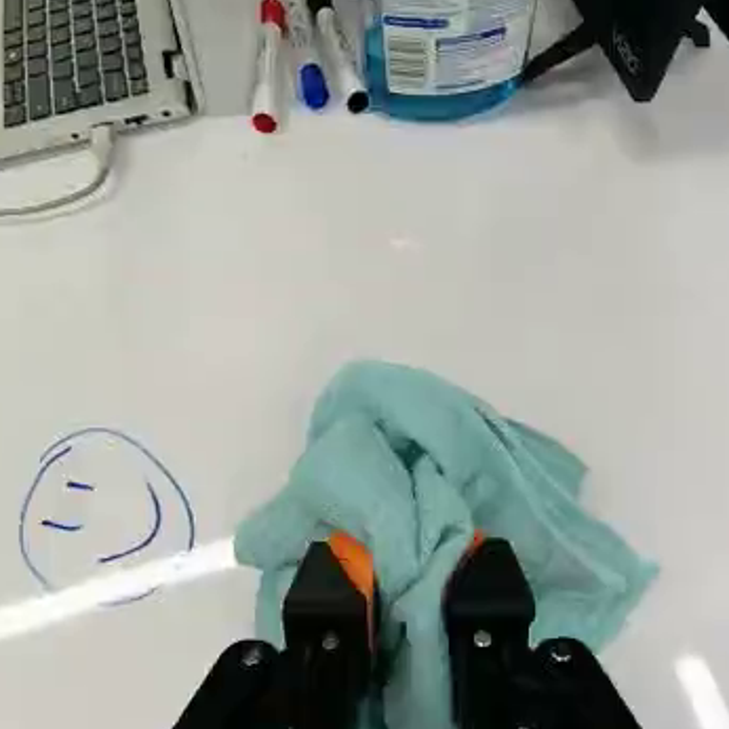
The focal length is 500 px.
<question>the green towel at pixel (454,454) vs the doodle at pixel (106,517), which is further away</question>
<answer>The doodle, it's more distant.</answer>
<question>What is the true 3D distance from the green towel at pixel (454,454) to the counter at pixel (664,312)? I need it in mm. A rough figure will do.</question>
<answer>roughly 219 millimeters</answer>
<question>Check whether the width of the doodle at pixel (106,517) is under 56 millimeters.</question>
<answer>no</answer>
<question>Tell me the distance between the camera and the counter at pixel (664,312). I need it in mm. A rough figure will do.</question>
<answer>Looks like 303 millimeters.</answer>
